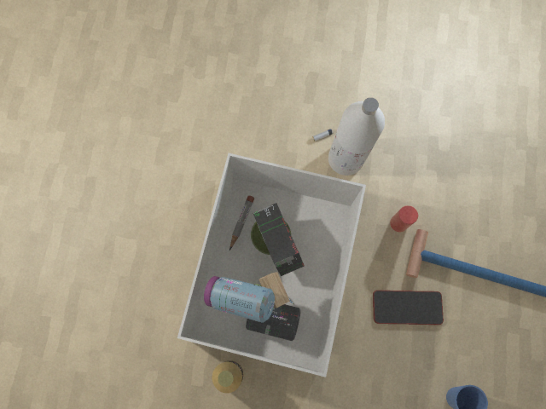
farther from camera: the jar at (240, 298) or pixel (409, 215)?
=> pixel (409, 215)
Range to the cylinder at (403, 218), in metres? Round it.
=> 1.2 m
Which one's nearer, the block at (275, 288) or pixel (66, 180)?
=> the block at (275, 288)
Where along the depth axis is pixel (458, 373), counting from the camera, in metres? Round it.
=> 1.3 m
